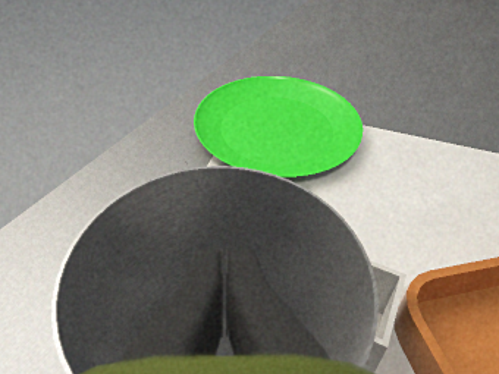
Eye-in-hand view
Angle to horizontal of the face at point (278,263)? 87°
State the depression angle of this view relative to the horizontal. 45°
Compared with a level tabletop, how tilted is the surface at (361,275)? 88°
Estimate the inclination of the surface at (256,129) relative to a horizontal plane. 0°
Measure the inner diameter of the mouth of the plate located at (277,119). 21.0 cm
